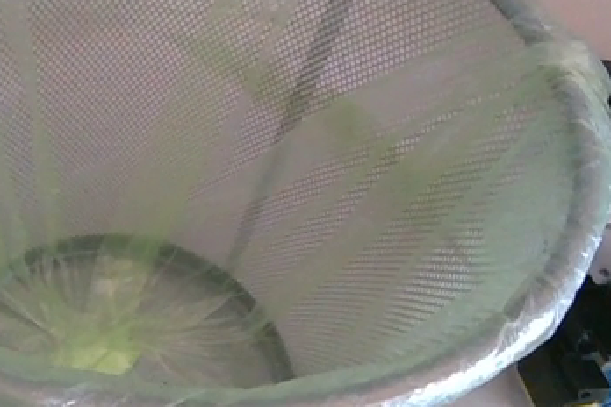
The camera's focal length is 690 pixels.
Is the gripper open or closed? I can't tell, because the gripper's fingers can't be clearly made out in this photo.
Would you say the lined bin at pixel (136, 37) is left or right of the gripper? left
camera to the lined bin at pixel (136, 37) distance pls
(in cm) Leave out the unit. 35.6
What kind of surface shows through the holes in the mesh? A plain, pale pinkish surface
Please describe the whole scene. The view looks down into a round mesh bin lined with a thin, see-through green plastic bag. The bag is folded over the rim and gathers into creases toward the bottom. Some dark objects can be seen outside the bin at the right edge.
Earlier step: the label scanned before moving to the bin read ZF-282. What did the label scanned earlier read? ZF-282
